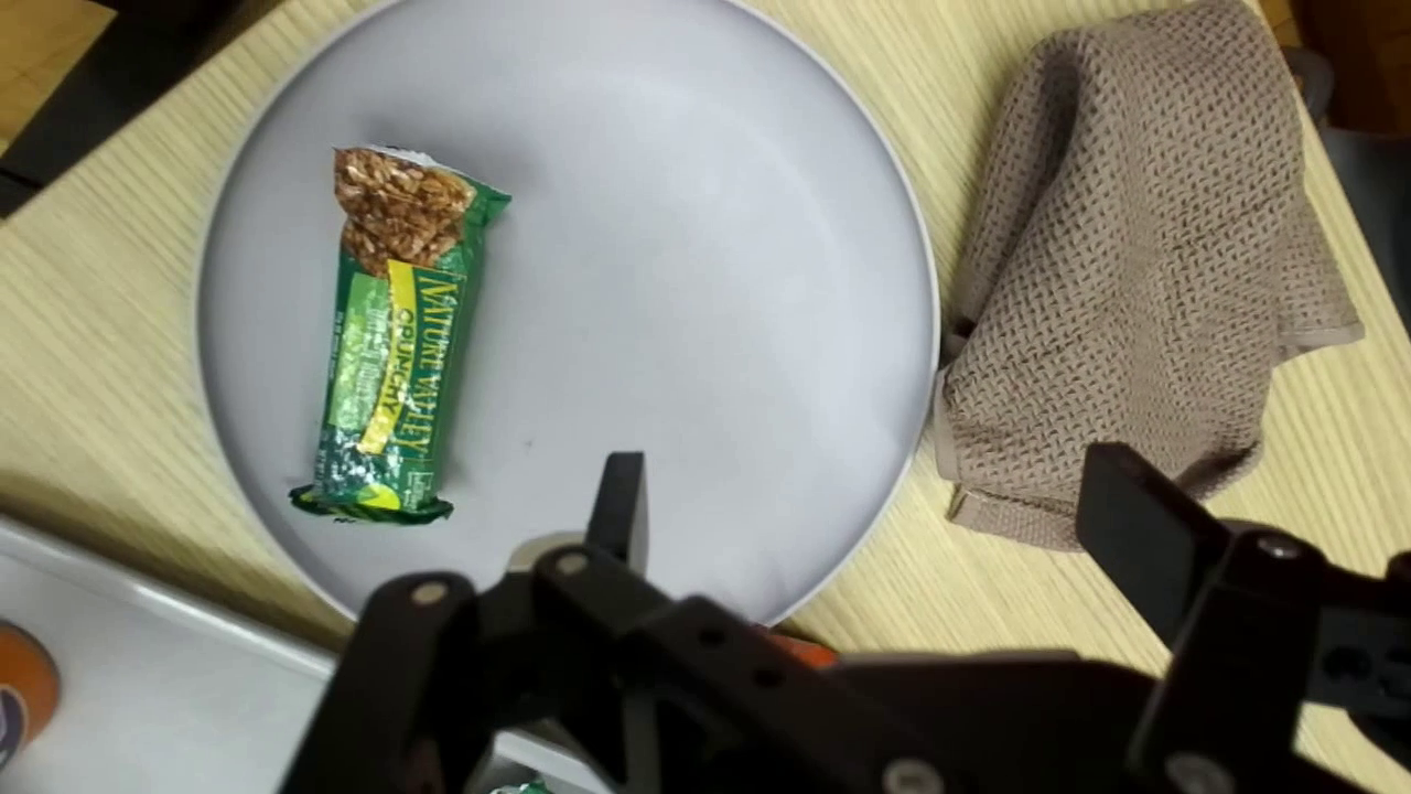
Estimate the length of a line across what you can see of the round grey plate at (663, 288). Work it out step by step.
Actual span: about 26.2 cm
Opposite edges: (196, 303), (935, 315)
Span in the image = sqrt((935 - 196)^2 + (315 - 303)^2) = 739 px
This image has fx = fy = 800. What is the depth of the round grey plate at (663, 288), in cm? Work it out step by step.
Depth = focal length * actual span / span in the image = 800 * 26.2 / 739 = 28.4 cm
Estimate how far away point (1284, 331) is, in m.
0.32
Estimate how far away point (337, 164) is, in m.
0.26
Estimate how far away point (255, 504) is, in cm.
28.4
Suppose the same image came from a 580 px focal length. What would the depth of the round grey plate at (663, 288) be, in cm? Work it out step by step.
Depth = focal length * actual span / span in the image = 580 * 26.2 / 739 = 20.6 cm
